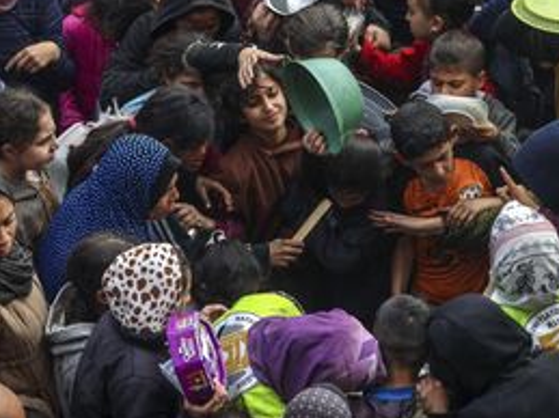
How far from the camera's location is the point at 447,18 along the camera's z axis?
5.98 metres

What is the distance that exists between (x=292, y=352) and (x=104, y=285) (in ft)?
1.80

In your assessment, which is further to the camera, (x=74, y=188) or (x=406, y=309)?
(x=74, y=188)

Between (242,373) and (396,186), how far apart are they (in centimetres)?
110

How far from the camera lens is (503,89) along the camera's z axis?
6019 millimetres

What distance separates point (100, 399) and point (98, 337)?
0.55 ft

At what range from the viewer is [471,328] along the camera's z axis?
4.26 meters

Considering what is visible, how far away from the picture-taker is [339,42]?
568 cm

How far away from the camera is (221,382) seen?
4399 mm

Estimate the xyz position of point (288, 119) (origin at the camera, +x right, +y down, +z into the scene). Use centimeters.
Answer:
(3, -29, 560)

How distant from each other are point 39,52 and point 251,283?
5.19 ft

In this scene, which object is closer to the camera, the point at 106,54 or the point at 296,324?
the point at 296,324

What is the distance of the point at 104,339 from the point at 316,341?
0.58 metres

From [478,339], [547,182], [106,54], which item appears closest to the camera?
[478,339]

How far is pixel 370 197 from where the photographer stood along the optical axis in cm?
535

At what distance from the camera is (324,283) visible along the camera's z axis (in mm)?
5561

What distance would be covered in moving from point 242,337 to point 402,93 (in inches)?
70.1

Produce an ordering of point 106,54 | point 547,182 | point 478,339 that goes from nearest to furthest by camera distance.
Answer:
1. point 478,339
2. point 547,182
3. point 106,54

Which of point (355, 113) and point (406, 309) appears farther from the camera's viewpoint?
point (355, 113)

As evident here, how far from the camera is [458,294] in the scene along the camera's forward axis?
17.5 feet

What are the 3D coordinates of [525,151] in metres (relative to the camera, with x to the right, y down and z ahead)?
(0.73, -0.17, 5.14)

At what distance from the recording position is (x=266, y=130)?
5517mm

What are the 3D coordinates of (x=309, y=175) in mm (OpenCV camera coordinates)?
(95, -106, 5490)
